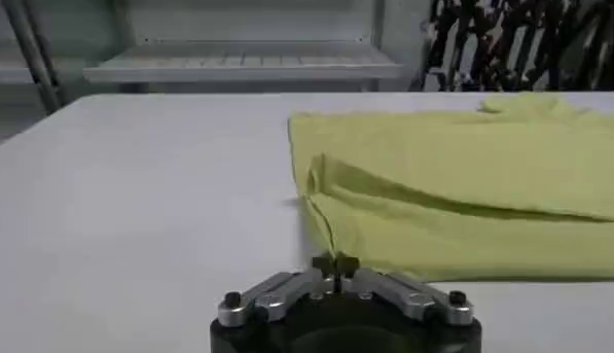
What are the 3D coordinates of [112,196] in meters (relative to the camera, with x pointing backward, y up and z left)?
(-0.301, -0.017, 0.172)

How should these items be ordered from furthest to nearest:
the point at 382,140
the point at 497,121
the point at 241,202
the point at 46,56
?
the point at 46,56 → the point at 497,121 → the point at 382,140 → the point at 241,202

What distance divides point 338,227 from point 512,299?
0.385 feet

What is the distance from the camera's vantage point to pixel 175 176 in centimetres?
33.2

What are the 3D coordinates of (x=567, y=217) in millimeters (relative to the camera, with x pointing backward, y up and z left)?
(-267, -33, -210)

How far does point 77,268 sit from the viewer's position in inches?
8.97

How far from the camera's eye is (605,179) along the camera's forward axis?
0.315 metres

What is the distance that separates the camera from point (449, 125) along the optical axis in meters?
0.423

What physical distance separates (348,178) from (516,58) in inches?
46.87

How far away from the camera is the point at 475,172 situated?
0.326 meters

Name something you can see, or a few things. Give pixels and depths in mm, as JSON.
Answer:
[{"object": "shirt", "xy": [477, 181], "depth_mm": 312}]

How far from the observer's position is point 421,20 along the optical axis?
2.889ft

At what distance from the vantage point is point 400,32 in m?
1.031

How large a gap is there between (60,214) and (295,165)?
205 mm

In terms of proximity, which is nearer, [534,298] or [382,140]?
[534,298]

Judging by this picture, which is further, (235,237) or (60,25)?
(60,25)

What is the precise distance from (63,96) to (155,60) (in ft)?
0.912

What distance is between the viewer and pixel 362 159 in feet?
1.174
